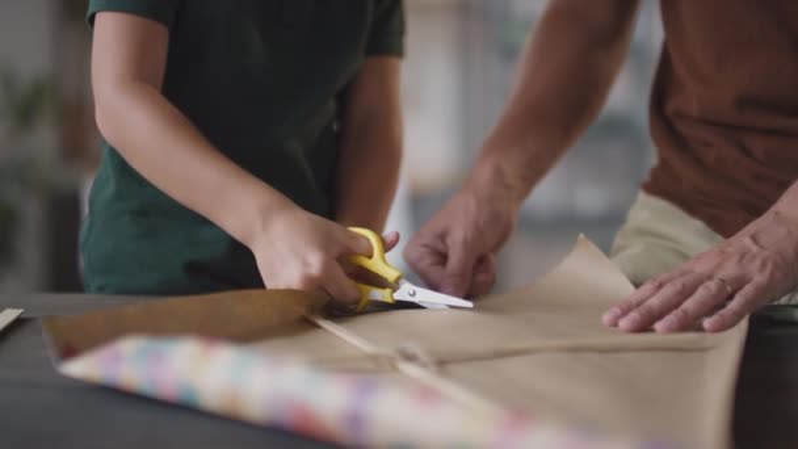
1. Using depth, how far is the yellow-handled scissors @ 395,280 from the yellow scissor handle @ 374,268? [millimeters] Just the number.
21
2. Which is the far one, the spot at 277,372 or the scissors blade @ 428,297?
scissors blade @ 428,297
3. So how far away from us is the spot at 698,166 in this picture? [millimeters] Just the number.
1430
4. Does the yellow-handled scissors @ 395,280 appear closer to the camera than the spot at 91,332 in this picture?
Nope
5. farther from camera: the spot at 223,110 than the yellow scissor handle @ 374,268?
Yep
